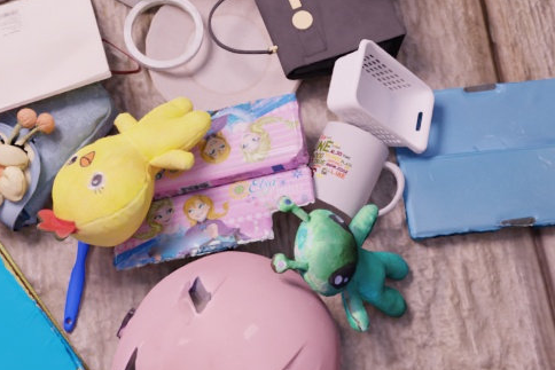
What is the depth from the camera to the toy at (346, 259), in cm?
107.4
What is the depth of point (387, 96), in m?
1.116
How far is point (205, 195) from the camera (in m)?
1.112
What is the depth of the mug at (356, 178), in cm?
114.0
